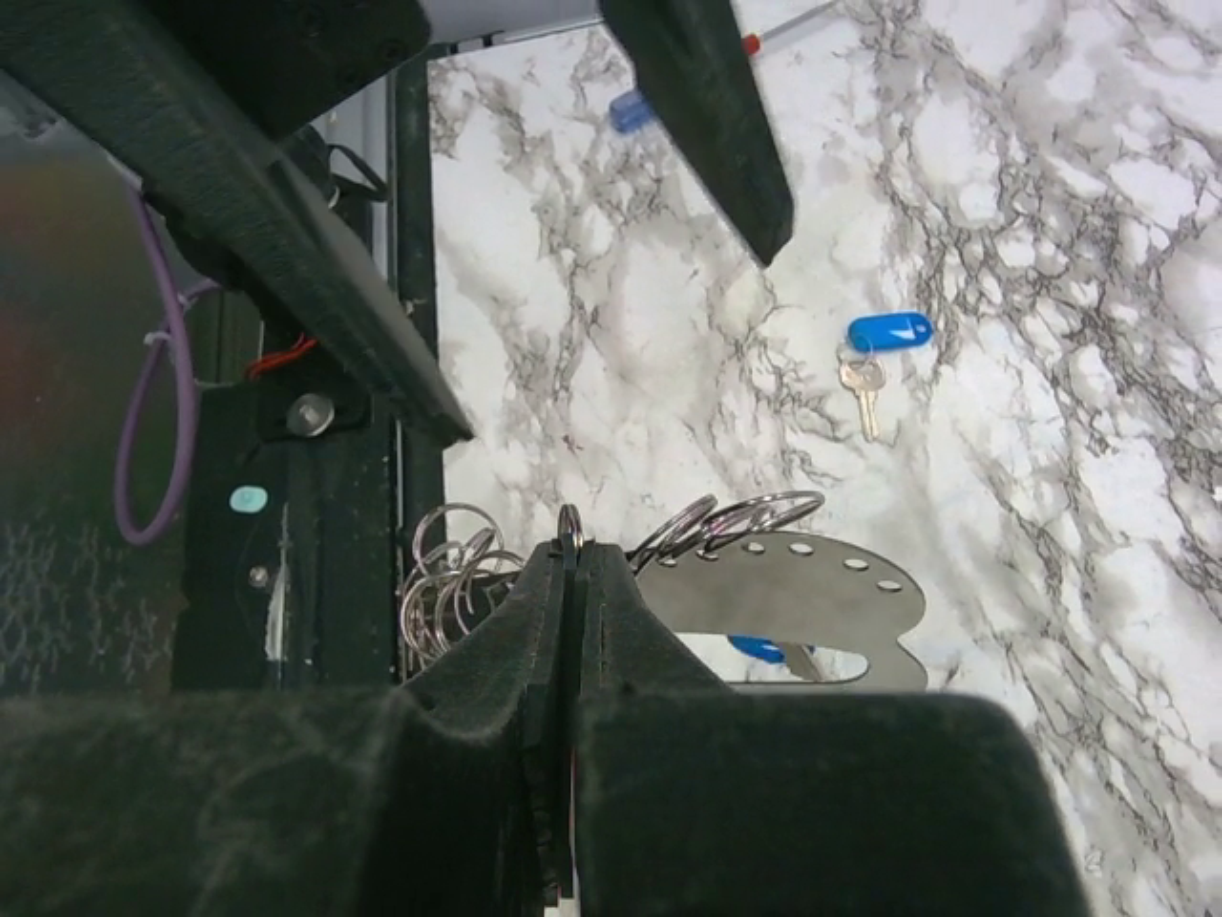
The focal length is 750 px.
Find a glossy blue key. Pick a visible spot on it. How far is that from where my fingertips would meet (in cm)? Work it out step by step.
Where the fingertips would meet: pixel (587, 562), depth ~ 14.9 cm
Glossy blue key: pixel (892, 329), depth ~ 43.0 cm
Ahead = object depth - fingertip depth = 43.0 - 14.9 = 28.1 cm
Right of the fingertips ~ 16.5 cm
Down from the fingertips ~ -9.7 cm
Distance = sqrt(ahead**2 + right**2 + down**2) = sqrt(28.1**2 + 16.5**2 + (-9.7)**2) = 34.0 cm
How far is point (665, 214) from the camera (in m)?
0.494
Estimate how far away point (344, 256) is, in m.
0.117
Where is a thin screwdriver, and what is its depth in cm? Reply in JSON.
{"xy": [631, 119], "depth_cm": 52.8}
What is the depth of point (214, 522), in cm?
43.6
